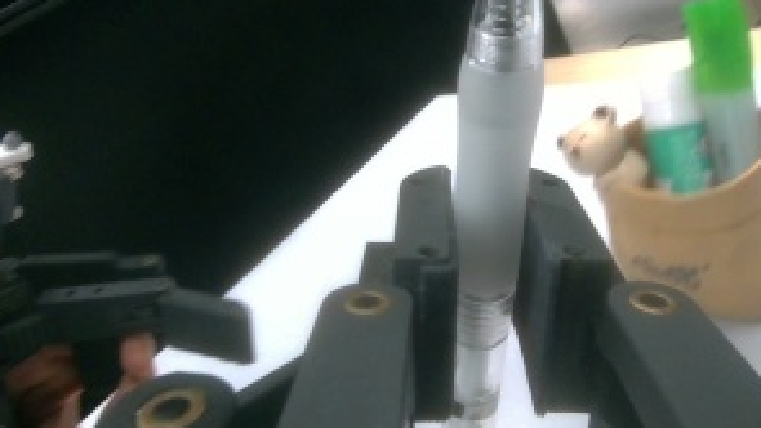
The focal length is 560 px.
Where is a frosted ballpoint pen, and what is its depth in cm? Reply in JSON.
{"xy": [501, 78], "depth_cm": 7.5}
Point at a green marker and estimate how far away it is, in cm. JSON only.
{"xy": [713, 14], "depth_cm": 22.2}
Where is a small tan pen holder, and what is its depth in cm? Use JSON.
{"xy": [718, 243], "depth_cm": 22.5}
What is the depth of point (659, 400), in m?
0.056
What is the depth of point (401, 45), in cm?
140.2
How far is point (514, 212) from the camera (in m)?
0.087
